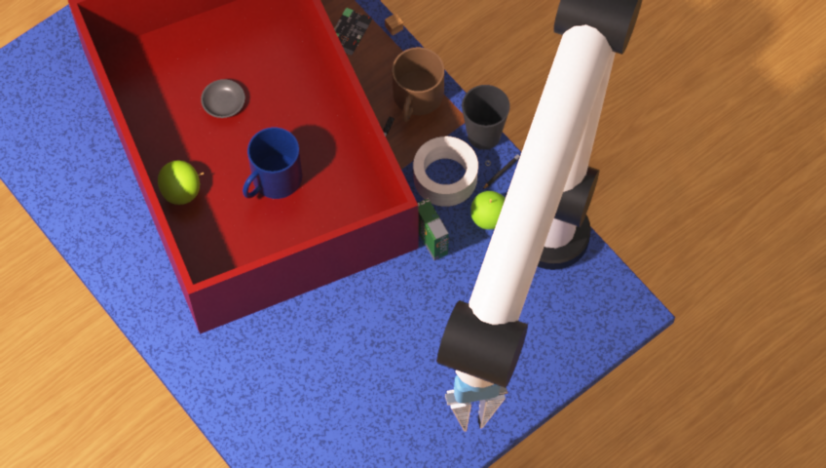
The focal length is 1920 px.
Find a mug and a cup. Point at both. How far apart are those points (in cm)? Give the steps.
Mug: pixel (418, 82), depth ~ 343.2 cm
Cup: pixel (485, 115), depth ~ 338.3 cm
Offset in the image plane ~ 13.3 cm
Depth offset = 343.2 - 338.3 = 4.9 cm
Straight-line distance = sqrt(offset in the image plane**2 + depth offset**2) = sqrt(13.3**2 + 4.9**2) = 14.2 cm
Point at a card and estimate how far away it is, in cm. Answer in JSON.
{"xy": [352, 29], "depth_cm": 348.3}
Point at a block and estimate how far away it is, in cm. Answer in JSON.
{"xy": [394, 24], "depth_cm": 346.0}
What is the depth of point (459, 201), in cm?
332.6
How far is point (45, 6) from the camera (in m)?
4.519
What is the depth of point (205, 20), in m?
3.490
